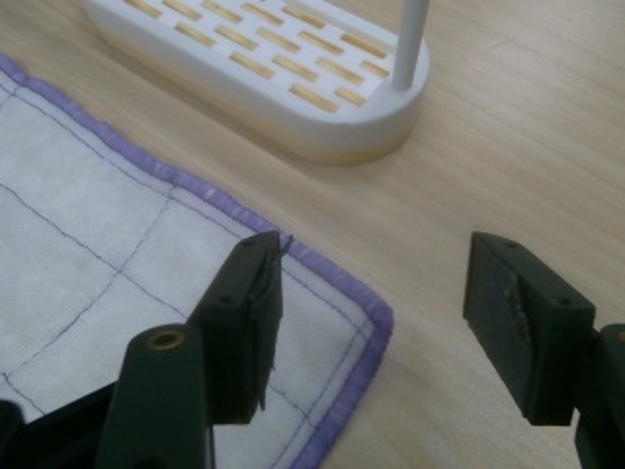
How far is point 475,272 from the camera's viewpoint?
96 millimetres

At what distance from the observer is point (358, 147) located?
158mm

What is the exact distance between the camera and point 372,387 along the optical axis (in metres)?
0.14

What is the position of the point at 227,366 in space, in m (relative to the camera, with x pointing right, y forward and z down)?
(-0.014, 0.072, 0.022)

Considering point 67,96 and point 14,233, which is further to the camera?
point 67,96

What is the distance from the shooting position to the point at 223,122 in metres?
0.18

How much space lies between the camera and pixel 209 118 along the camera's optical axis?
0.18 meters

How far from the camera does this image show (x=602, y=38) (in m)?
0.20

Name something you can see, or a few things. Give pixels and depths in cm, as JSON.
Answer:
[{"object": "cloth", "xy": [41, 243], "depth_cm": 16.0}]

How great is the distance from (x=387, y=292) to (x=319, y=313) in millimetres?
25

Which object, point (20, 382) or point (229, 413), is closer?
point (229, 413)

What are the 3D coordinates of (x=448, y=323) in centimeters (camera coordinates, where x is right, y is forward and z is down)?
(4.6, 14.3, 3.0)

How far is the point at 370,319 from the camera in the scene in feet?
0.47

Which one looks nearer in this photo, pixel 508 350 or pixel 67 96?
pixel 508 350

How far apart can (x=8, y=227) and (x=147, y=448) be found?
15.1 centimetres

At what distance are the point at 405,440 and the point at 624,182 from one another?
0.436ft

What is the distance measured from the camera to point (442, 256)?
15.2 cm

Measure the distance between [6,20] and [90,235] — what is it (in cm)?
13.0
